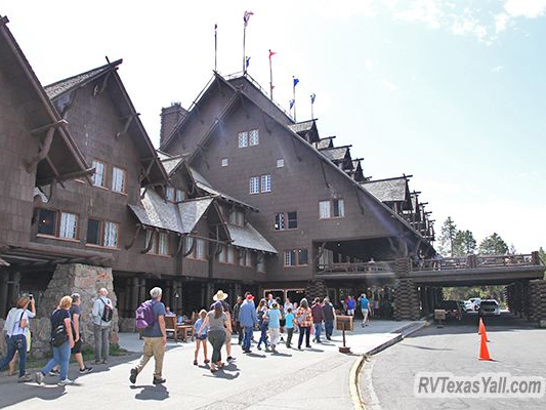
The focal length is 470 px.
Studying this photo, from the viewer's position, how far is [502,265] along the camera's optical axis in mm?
28418

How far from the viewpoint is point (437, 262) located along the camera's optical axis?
31958mm

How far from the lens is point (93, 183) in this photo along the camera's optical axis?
21085 mm

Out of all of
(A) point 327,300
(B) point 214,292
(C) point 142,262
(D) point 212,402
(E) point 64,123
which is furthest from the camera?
(B) point 214,292

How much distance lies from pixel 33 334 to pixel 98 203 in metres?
9.89

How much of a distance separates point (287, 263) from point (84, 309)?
22530 millimetres

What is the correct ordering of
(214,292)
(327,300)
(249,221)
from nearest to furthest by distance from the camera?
1. (327,300)
2. (214,292)
3. (249,221)

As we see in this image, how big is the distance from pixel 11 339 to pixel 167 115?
3574 centimetres

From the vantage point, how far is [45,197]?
18487mm

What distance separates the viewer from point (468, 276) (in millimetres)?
29937

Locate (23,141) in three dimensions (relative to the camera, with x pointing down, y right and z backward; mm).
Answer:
(-1814, -7196, -13337)

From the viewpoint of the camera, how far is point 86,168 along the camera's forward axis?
561 inches

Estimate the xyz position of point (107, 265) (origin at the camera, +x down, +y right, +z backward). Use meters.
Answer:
(1.93, -5.25, -14.71)

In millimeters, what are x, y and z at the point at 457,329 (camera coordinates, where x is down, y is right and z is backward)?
(6930, 10264, -26298)

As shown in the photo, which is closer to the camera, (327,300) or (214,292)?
(327,300)

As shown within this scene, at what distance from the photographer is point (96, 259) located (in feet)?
46.3

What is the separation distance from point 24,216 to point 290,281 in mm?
23880

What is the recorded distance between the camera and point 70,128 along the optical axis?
2027 cm

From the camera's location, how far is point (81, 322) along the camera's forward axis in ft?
43.8

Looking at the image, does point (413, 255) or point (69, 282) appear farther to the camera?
point (413, 255)

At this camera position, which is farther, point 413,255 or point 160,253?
point 413,255

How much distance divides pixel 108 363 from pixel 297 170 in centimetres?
2524

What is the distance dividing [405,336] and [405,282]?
396 inches
